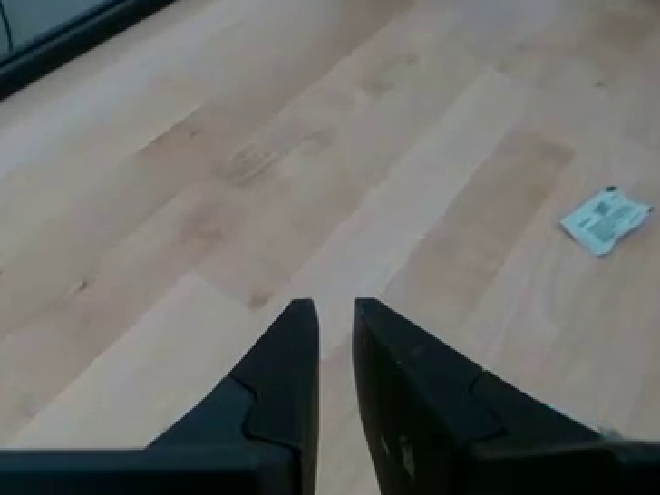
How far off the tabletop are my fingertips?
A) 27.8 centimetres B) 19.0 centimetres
B
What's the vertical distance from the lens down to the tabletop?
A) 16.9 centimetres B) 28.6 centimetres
B
